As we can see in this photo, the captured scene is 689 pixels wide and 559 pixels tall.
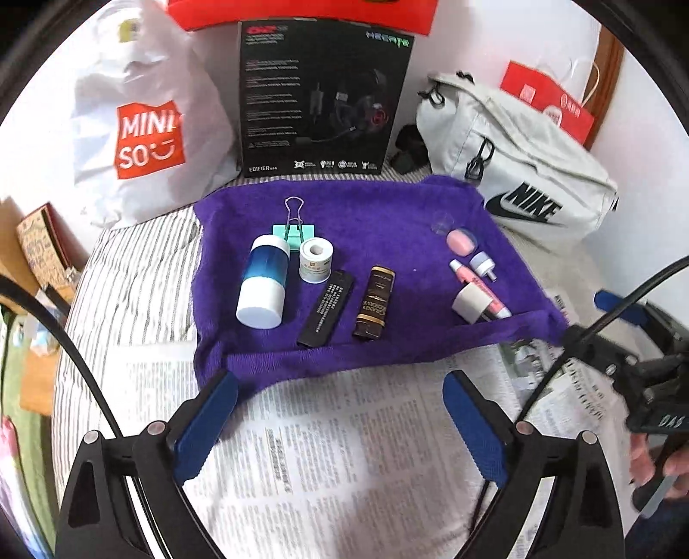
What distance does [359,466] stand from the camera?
0.160 meters

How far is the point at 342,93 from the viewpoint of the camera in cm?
25.9

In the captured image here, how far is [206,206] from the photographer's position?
0.247 metres

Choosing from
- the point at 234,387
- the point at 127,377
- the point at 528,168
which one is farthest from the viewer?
the point at 528,168

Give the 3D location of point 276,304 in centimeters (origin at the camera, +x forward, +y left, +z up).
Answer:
(19.2, 4.7, -0.5)

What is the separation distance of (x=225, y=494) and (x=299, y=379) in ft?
0.355

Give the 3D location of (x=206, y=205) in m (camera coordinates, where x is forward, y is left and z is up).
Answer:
(0.247, 0.144, 0.100)

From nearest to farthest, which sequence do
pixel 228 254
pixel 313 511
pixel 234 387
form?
pixel 234 387 < pixel 313 511 < pixel 228 254

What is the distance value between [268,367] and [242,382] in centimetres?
2.3

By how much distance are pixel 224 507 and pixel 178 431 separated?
12.6 centimetres

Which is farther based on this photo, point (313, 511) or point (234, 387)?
point (313, 511)

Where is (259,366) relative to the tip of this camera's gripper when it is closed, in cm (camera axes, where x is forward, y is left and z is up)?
(3.0, 5.2, -0.9)

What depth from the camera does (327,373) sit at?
0.628 ft

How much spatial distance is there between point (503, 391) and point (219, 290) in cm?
26.6

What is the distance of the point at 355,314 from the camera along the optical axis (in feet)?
0.747

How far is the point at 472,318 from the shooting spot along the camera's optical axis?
221 mm

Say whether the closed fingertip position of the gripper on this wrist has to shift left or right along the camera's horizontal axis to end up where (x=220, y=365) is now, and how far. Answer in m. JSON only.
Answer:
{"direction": "left", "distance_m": 0.074}

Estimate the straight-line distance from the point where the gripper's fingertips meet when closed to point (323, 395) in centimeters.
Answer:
7.1

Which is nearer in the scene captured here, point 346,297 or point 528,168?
point 346,297

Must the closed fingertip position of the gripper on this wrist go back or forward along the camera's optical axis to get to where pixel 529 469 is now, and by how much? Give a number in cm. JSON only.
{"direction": "back", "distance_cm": 8.4}

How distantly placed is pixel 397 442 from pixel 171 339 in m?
0.205

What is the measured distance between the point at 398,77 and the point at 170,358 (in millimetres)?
402

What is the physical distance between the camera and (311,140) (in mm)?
311

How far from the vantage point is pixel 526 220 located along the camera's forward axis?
315mm

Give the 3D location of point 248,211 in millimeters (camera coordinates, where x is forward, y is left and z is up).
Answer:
(267, 100, 95)

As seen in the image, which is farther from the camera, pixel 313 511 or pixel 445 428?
pixel 445 428

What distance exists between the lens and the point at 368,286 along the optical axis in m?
0.235
